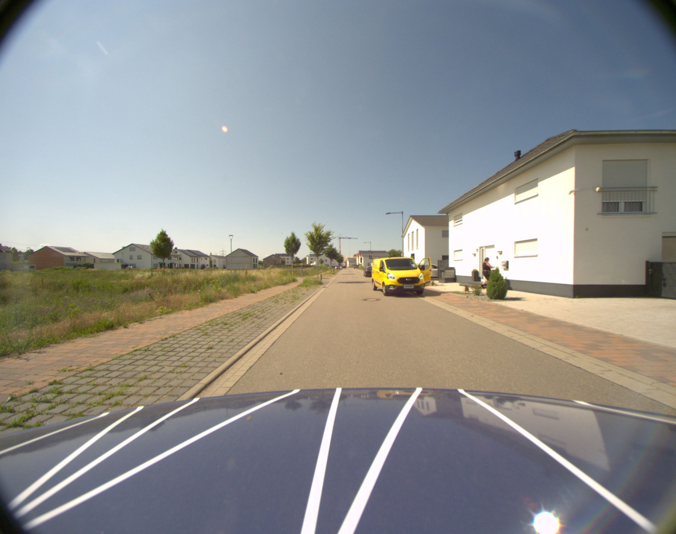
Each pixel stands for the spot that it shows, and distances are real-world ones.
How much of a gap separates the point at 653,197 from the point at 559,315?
6533 millimetres

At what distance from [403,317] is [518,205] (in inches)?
355

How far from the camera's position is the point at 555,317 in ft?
22.1

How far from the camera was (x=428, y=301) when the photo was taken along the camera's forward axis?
421 inches

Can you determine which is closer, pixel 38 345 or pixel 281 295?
pixel 38 345

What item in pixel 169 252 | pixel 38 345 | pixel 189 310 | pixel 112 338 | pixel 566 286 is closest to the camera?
pixel 38 345

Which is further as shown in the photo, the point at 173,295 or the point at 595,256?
the point at 173,295

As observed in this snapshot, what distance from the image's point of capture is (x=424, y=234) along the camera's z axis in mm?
24869

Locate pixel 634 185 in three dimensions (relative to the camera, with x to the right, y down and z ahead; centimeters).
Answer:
(1081, -306, 869)

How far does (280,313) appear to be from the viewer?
863 centimetres

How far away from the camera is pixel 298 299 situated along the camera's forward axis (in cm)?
1207

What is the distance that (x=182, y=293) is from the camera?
11666mm

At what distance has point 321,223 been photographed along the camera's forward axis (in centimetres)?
2402

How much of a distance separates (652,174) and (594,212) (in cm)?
243

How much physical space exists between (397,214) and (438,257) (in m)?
6.90

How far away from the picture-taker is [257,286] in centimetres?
1515

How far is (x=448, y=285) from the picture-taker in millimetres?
16623

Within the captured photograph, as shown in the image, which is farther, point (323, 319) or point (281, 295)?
point (281, 295)

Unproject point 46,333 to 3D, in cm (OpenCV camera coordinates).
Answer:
(-699, 152, 566)

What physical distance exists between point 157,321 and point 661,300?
16.9 m

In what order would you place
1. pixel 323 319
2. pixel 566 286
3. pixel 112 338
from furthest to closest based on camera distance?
1. pixel 566 286
2. pixel 323 319
3. pixel 112 338

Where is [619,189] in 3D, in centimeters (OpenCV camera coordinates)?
(1029, -294, 871)

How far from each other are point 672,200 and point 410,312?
1035cm
